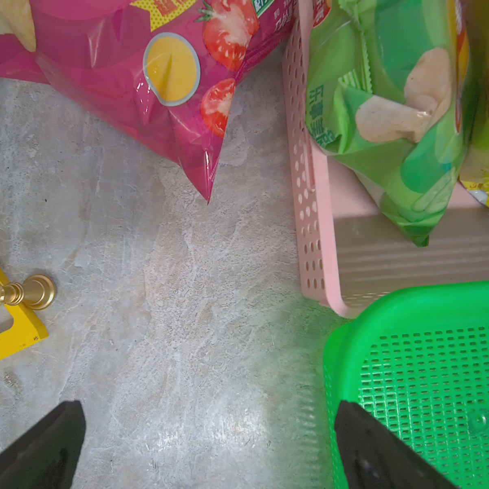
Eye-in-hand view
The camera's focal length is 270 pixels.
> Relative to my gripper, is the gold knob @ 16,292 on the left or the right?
Left
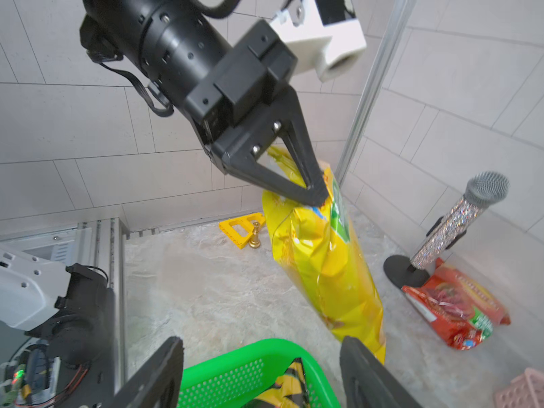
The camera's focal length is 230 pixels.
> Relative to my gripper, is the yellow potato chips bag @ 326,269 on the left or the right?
Right
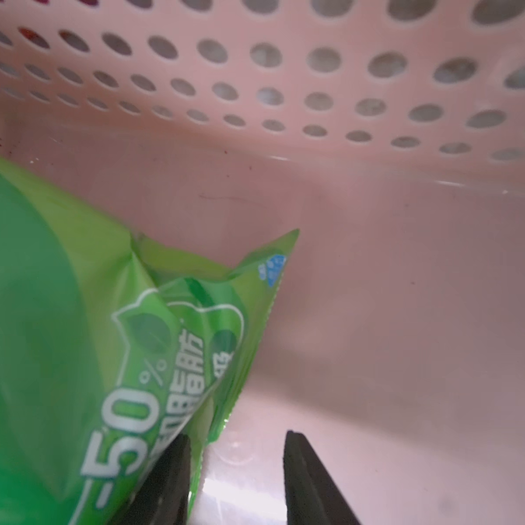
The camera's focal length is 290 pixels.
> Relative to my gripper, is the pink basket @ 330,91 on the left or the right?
Right
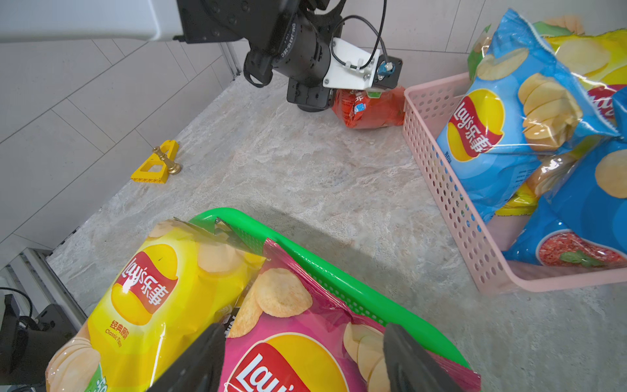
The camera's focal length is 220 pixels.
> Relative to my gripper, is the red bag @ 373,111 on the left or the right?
Right
